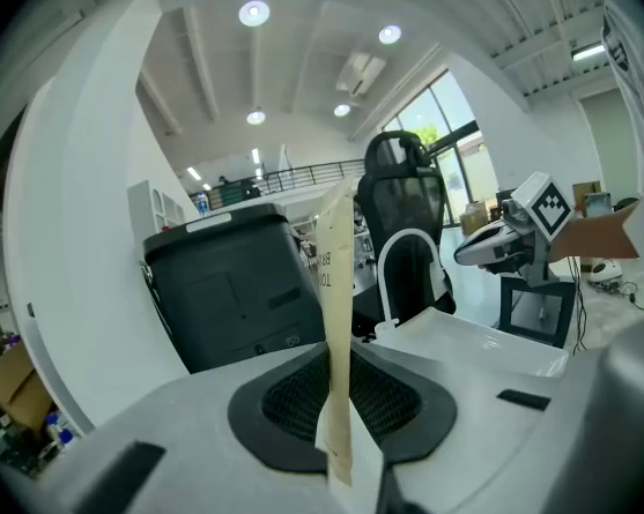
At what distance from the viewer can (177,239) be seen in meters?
0.403

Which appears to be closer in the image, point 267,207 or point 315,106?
point 267,207

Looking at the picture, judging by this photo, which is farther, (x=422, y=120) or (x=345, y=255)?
(x=422, y=120)

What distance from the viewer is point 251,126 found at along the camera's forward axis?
445.5cm

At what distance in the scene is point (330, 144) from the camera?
5448 millimetres

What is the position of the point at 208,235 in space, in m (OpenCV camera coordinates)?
(-0.339, -0.065, 0.473)

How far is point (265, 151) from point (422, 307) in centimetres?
600.2

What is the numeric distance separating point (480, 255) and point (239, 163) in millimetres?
6152

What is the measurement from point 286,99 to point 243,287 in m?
6.006

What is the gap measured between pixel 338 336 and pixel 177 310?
59.0 cm

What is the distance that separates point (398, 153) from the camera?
0.543 m

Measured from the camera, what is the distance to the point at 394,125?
500.2 cm

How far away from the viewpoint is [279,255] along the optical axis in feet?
1.948

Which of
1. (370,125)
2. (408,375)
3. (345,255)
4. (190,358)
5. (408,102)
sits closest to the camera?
(408,375)

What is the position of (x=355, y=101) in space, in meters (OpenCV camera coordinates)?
(1.046, -5.140, 4.534)

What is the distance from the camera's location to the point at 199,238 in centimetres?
46.6

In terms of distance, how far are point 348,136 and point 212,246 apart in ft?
22.402

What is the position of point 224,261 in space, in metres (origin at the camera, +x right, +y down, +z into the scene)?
(-0.301, 0.014, 0.505)

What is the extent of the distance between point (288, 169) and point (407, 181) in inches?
219.29

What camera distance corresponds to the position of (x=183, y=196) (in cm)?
242.4

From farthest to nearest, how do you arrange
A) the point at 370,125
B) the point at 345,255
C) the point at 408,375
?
the point at 370,125 > the point at 345,255 > the point at 408,375

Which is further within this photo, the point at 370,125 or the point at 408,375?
the point at 370,125

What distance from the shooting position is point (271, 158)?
504.7cm
